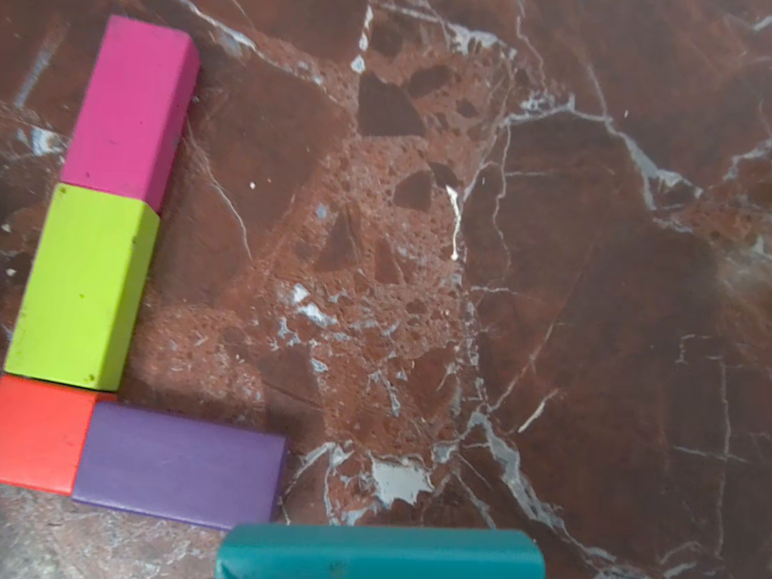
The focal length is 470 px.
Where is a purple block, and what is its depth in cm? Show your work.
Position in the image: (161, 466)
Edge pixels: (83, 449), (276, 488)
Apparent size = √((276 - 83)² + (488 - 449)²) = 197 px
Real size ≈ 6.0 cm
Distance = focal length · real size / apparent size = 470 · 6.0 / 197 = 14.3 cm
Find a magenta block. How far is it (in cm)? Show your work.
Position in the image: (142, 84)
Edge pixels: (110, 192), (156, 25)
Apparent size = √((156 - 110)² + (192 - 25)²) = 173 px
Real size ≈ 5.9 cm
Distance = focal length · real size / apparent size = 470 · 5.9 / 173 = 16.0 cm
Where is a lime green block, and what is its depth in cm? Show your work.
Position in the image: (95, 243)
Edge pixels: (60, 382), (106, 194)
Apparent size = √((106 - 60)² + (382 - 194)²) = 194 px
Real size ≈ 5.9 cm
Distance = focal length · real size / apparent size = 470 · 5.9 / 194 = 14.3 cm
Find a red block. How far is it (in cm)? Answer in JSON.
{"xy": [40, 414], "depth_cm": 14.4}
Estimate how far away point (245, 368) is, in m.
0.164
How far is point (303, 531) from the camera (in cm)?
9.1
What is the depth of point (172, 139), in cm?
16.7
